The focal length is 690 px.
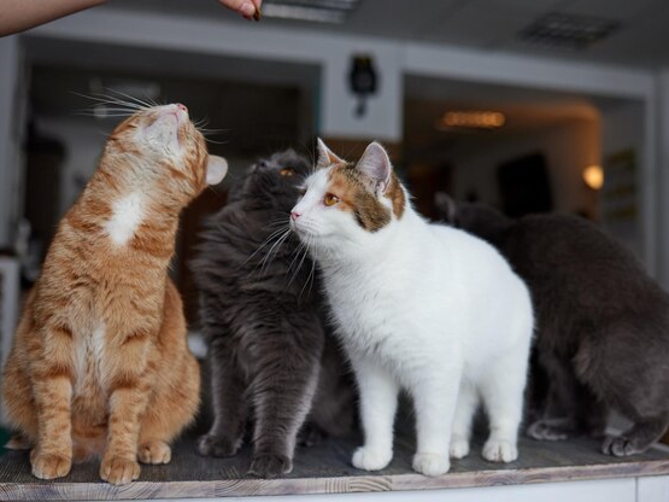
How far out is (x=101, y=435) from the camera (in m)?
1.03

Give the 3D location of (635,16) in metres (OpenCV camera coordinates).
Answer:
(1.89, -1.47, 4.31)

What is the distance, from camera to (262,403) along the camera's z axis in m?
1.13

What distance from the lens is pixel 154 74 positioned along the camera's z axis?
5.99m

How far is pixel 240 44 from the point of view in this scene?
15.1 feet

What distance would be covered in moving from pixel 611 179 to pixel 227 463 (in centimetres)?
548

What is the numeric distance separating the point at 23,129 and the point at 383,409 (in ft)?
15.2

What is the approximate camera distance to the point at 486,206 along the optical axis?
5.36ft

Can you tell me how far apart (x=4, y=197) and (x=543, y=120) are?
193 inches

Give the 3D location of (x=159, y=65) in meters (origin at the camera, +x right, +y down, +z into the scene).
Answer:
(-1.24, -1.31, 4.88)

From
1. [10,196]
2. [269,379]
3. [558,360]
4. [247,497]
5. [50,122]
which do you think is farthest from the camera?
[50,122]

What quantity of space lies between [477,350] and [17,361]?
730mm

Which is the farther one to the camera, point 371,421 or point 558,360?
point 558,360

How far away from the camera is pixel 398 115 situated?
4.87 meters

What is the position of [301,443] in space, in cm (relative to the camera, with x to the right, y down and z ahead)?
(-6, 35, 126)

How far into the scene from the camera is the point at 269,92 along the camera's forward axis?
641 centimetres

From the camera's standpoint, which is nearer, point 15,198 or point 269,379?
point 269,379

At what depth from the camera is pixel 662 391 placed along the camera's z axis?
1251mm

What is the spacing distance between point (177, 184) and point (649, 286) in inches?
35.5

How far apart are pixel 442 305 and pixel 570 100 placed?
527cm

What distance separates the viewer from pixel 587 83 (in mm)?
5334

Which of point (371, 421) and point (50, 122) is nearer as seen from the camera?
point (371, 421)

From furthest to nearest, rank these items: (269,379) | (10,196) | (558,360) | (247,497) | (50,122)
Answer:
(50,122)
(10,196)
(558,360)
(269,379)
(247,497)
